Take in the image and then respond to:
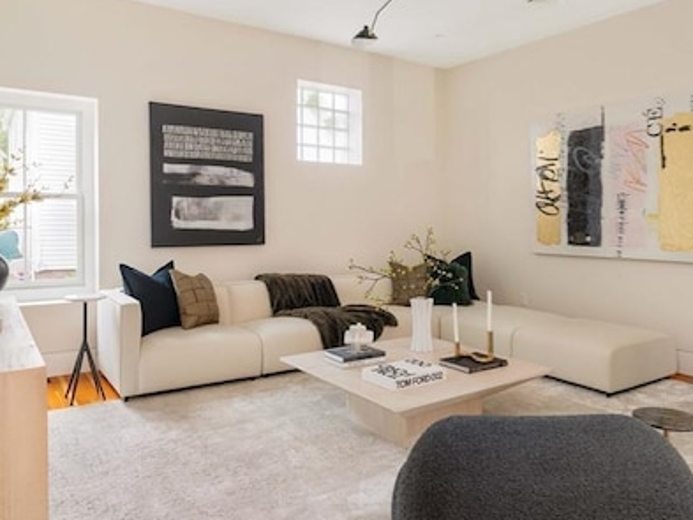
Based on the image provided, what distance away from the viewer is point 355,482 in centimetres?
258

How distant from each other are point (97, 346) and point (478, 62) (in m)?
4.56

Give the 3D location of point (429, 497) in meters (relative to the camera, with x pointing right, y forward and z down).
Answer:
(0.19, 1.27, 0.53)

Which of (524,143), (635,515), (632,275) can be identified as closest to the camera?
(635,515)

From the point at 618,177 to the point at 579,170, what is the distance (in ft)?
1.26

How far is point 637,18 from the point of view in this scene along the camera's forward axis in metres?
4.35

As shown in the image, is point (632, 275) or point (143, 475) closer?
point (143, 475)

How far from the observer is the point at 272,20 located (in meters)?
4.84

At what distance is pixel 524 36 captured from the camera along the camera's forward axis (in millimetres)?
5107

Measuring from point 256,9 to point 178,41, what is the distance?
715mm

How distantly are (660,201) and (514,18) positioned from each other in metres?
1.97

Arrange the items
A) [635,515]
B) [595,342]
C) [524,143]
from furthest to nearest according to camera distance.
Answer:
[524,143], [595,342], [635,515]

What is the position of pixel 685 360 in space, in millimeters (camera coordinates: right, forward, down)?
(2599, 4198, 767)

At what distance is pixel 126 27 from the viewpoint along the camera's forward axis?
4.50m

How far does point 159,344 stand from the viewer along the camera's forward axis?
383cm

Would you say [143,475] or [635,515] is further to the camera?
[143,475]

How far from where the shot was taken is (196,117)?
480 cm

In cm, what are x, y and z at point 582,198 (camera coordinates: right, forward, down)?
(208, 479, -55)

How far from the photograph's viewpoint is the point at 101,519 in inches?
92.3

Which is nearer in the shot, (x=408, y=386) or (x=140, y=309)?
(x=408, y=386)

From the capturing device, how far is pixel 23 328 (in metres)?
2.18

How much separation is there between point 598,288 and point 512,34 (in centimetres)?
246

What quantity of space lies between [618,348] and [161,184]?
368cm
